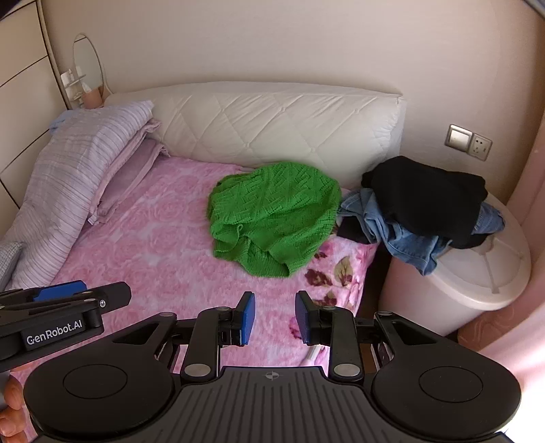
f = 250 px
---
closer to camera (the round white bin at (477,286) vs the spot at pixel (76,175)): the round white bin at (477,286)
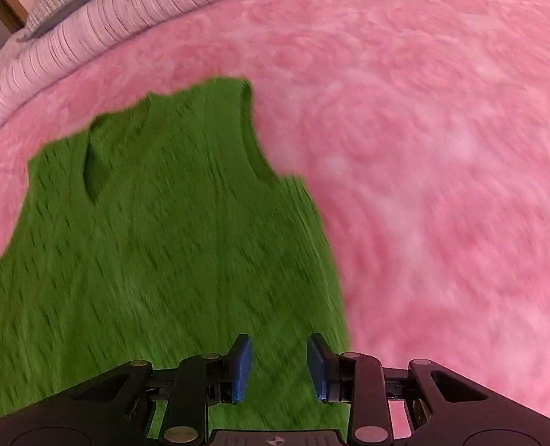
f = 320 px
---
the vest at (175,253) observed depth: 24.7 cm
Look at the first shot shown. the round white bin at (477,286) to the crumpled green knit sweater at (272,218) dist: 56.7 cm
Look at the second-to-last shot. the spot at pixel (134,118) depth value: 77.9 cm
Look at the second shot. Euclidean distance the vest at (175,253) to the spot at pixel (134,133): 16.4 cm
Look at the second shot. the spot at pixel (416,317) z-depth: 18.6 cm
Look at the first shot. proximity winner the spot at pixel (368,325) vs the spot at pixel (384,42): the spot at pixel (368,325)
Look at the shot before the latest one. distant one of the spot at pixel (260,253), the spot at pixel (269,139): the spot at pixel (269,139)
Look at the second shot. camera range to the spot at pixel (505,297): 17.5 cm
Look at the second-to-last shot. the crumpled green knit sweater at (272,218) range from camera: 67.2 cm
